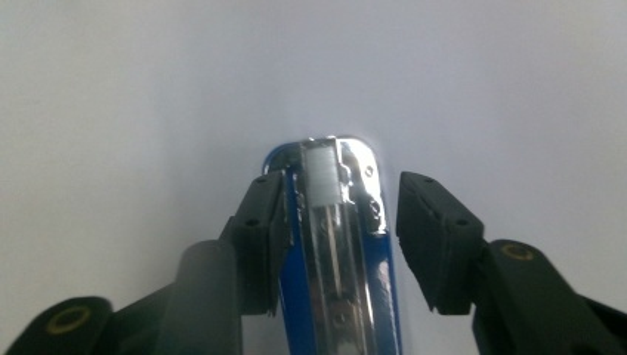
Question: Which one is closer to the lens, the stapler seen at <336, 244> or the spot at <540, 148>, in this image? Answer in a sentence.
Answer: Of the stapler seen at <336, 244> and the spot at <540, 148>, the lower depth value goes to the stapler seen at <336, 244>.

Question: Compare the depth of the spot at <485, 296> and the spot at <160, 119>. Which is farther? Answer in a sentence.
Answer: Depth comparison of the spot at <485, 296> and the spot at <160, 119>: the farther is the spot at <160, 119>.

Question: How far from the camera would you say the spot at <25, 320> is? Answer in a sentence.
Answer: The camera sees the spot at <25, 320> at a depth of 16cm.

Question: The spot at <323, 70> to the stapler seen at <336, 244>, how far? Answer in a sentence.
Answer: The stapler seen at <336, 244> lies at a distance from the spot at <323, 70> of about 9cm.

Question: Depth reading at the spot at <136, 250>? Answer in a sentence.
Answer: Judging by eye, the spot at <136, 250> is 16cm from the camera.

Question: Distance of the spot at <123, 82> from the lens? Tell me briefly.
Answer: The spot at <123, 82> appears at a camera distance of 17cm.

